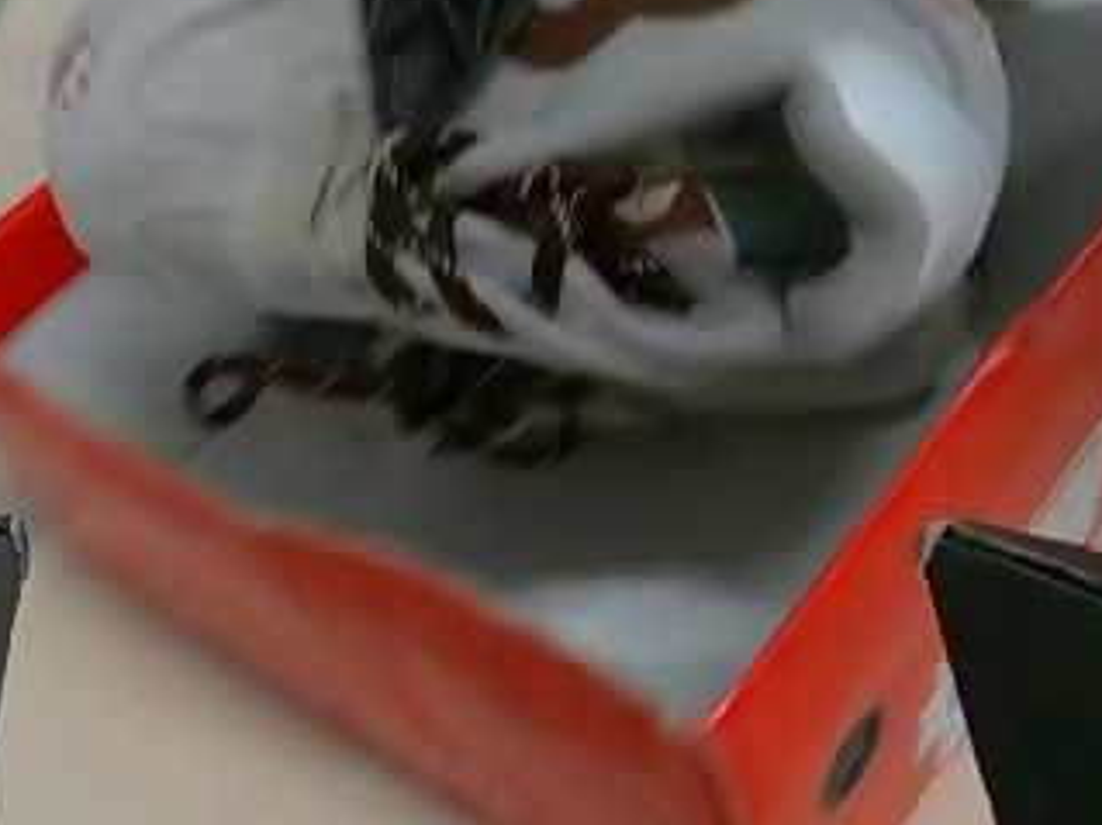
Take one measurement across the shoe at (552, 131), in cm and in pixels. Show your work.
Physical size ≈ 14.7 cm
Opposite edges: (66, 41), (990, 212)
Apparent size = √((990 − 66)² + (212 − 41)²) = 940 px
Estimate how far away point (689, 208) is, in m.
0.187
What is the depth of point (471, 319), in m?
0.204
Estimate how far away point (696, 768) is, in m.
0.152
